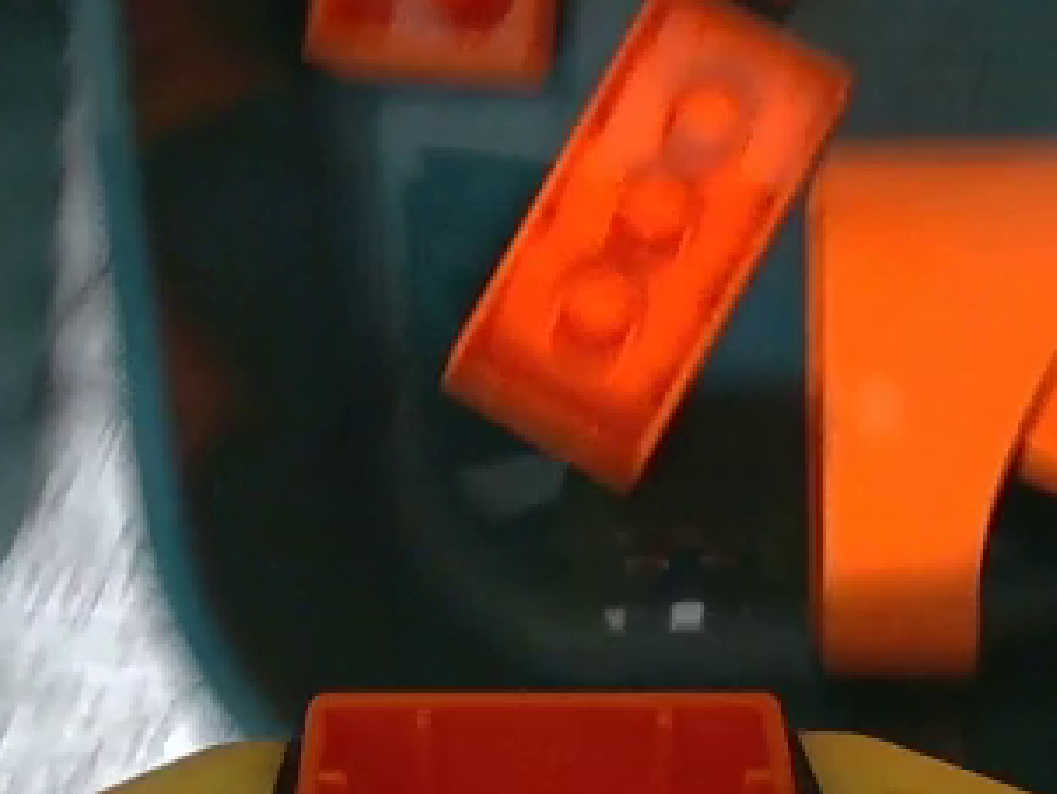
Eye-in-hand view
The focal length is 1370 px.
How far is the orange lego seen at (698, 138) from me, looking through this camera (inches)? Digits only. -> 7.6
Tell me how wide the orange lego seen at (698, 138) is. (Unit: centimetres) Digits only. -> 3.1
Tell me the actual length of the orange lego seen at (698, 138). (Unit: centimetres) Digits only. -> 6.8
